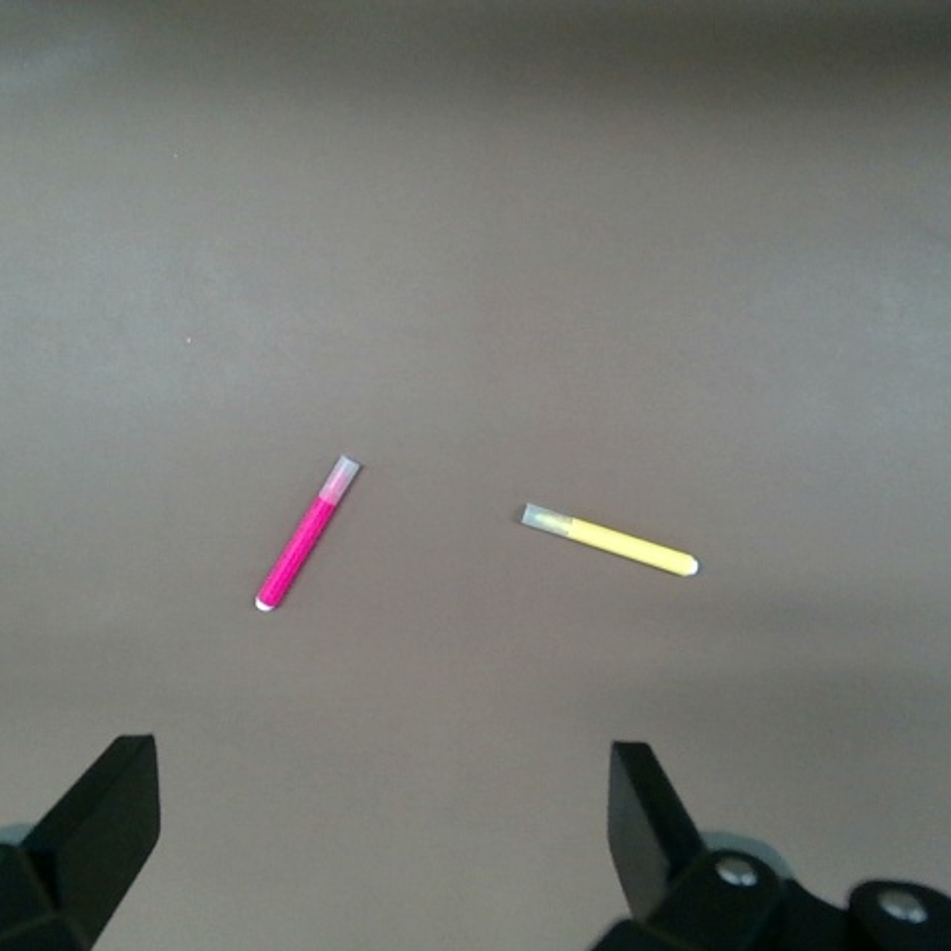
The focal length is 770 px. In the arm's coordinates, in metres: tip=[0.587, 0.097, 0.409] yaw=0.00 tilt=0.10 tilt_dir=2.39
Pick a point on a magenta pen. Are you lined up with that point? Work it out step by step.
Magenta pen: at (343, 474)
Going straight down, the gripper lands at: (462, 530)
Offset right in the image ≈ -0.088 m
Offset up in the image ≈ 0.043 m
Image right, in the arm's axes = (cos(yaw), sin(yaw)) = (cos(0.00), sin(0.00)) = (1.000, 0.000)
Image up, in the arm's axes = (-sin(yaw), cos(yaw)) = (0.000, 1.000)
Move = offset right × image right + offset up × image up = -0.088 × (1.000, 0.000) + 0.043 × (0.000, 1.000) = (-0.088, 0.043) m
Goal = tip + move = (0.587, 0.097) + (-0.088, 0.043) = (0.499, 0.140) m
Length of the move = √((-0.088)² + 0.043²) = 0.098 m
Lined up (within 0.02 m)? 0.098 ≥ 0.02, so no
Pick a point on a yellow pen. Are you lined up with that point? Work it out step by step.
Yellow pen: at (537, 516)
Going straight down, the gripper lands at: (462, 530)
Offset right in the image ≈ 0.056 m
Offset up in the image ≈ 0.010 m
Image right, in the arm's axes = (cos(yaw), sin(yaw)) = (cos(0.00), sin(0.00)) = (1.000, 0.000)
Image up, in the arm's axes = (-sin(yaw), cos(yaw)) = (0.000, 1.000)
Move = offset right × image right + offset up × image up = 0.056 × (1.000, 0.000) + 0.010 × (0.000, 1.000) = (0.056, 0.010) m
Goal = tip + move = (0.587, 0.097) + (0.056, 0.010) = (0.643, 0.107) m
Length of the move = √(0.056² + 0.010²) = 0.057 m
Lined up (within 0.02 m)? 0.057 ≥ 0.02, so no
